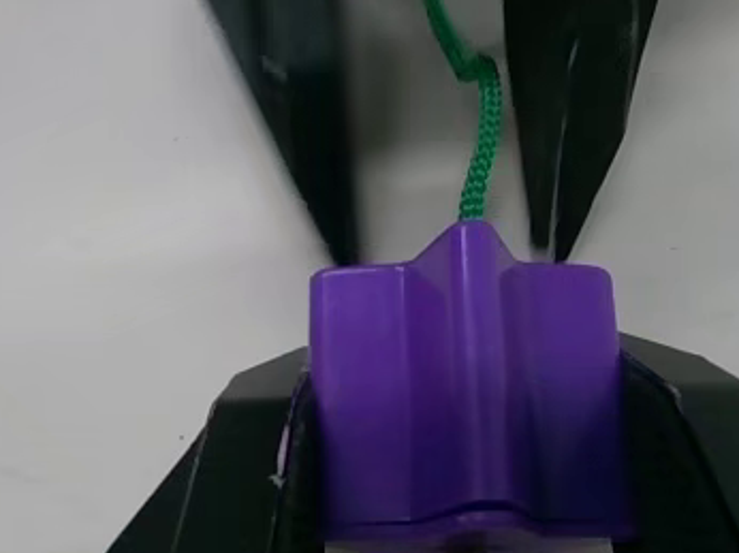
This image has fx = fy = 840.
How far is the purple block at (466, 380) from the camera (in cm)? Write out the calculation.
Actual span: about 2.9 cm
Endpoints: (455, 225), (478, 534)
Apparent span = sqrt((478 - 455)^2 + (534 - 225)^2) = 310 px
Distance from the camera = focal length * actual span / apparent span = 840 * 2.9 / 310 = 7.9 cm
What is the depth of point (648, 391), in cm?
7.8
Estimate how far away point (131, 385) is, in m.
0.108
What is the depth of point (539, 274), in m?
0.086
